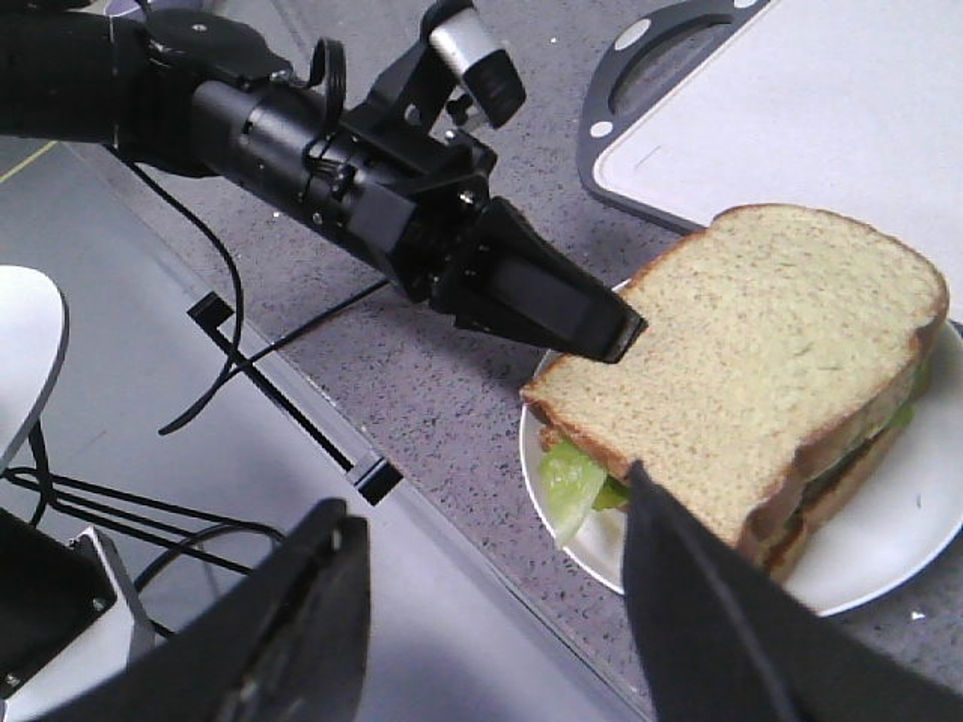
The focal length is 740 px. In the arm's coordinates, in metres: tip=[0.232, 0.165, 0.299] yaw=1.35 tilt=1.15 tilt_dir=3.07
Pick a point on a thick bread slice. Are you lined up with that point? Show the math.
Thick bread slice: at (793, 316)
Where the gripper would land if lowered straight down: below the image
Error right in the image: about 0.079 m
Error up in the image: about 0.140 m
Image right, in the arm's axes = (cos(yaw), sin(yaw)) = (cos(1.35), sin(1.35)) = (0.219, 0.976)
Image up, in the arm's axes = (-sin(yaw), cos(yaw)) = (-0.976, 0.219)
Move = error right * image right + error up * image up = 0.079 * (0.219, 0.976) + 0.140 * (-0.976, 0.219) = (-0.119, 0.108) m
Target = tip + move = (0.232, 0.165) + (-0.119, 0.108) = (0.113, 0.273) m
Distance to move = sqrt((-0.119)^2 + 0.108^2) = 0.161 m
Lined up (within 0.02 m)? 0.161 >= 0.02, so no
